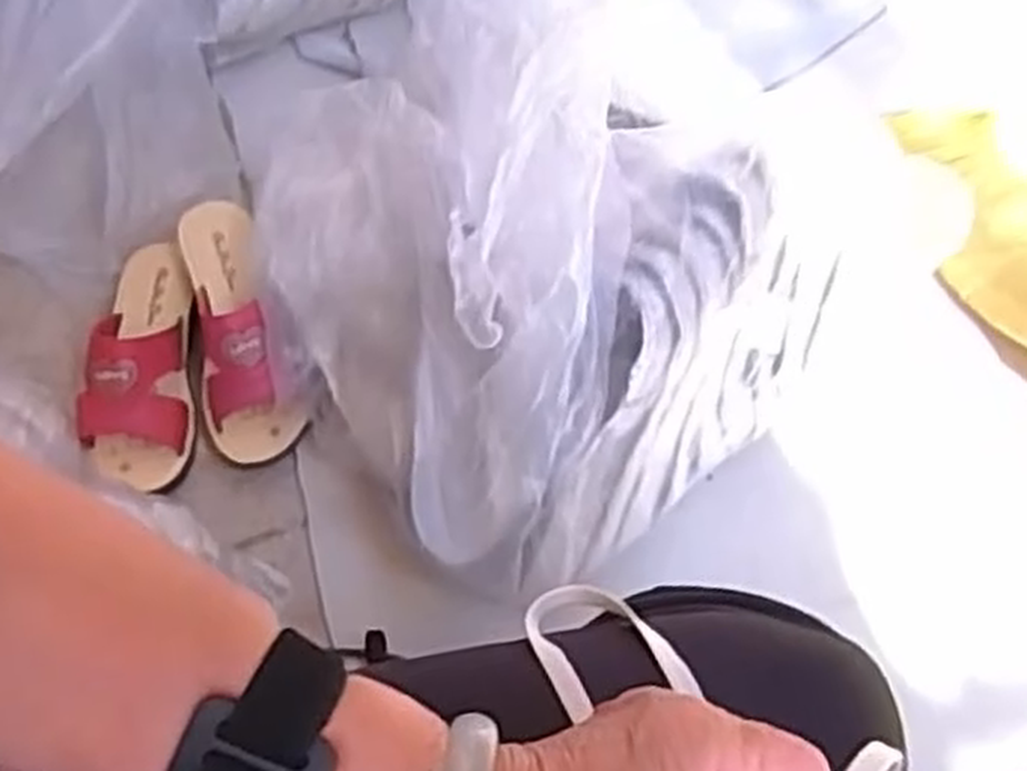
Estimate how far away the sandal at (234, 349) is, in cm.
87.5
